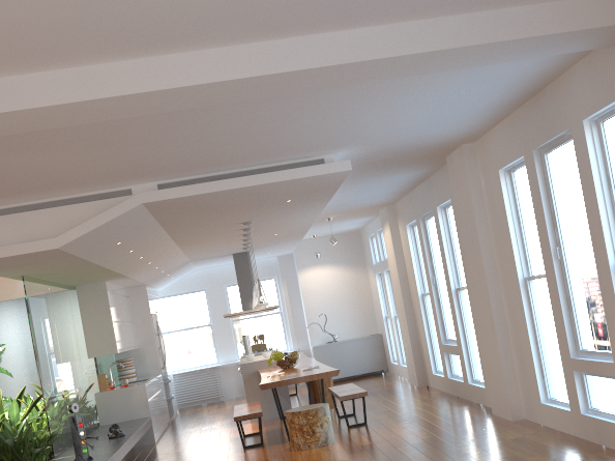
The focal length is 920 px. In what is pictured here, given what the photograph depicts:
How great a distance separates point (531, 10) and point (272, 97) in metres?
1.64

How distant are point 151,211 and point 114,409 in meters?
4.82

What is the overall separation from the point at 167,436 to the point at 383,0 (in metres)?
9.67

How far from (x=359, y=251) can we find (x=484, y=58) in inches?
482

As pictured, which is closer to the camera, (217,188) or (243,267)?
(217,188)

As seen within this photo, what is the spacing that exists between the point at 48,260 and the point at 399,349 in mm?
8051

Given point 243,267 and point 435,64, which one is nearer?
point 435,64

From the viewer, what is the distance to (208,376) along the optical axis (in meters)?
17.5

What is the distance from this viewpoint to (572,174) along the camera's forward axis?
671cm

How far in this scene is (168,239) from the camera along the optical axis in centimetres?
1100

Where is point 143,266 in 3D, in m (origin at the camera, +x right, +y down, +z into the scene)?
(-2.16, 0.48, 12.28)

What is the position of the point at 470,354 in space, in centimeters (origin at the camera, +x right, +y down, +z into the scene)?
(192, 146, 1067)

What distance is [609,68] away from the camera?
5.64 metres

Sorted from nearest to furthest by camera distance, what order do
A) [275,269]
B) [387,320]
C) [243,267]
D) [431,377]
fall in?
1. [431,377]
2. [243,267]
3. [387,320]
4. [275,269]

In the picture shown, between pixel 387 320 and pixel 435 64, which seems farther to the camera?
pixel 387 320

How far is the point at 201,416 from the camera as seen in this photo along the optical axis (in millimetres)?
14949

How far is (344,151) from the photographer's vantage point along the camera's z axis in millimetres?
8089

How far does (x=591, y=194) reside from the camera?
6205mm

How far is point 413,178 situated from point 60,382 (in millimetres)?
4656

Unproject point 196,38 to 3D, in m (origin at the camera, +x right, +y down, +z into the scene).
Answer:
(-0.54, -0.93, 4.59)

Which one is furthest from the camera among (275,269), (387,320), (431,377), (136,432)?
(275,269)

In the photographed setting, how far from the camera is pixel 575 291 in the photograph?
276 inches

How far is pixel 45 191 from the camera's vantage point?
296 inches
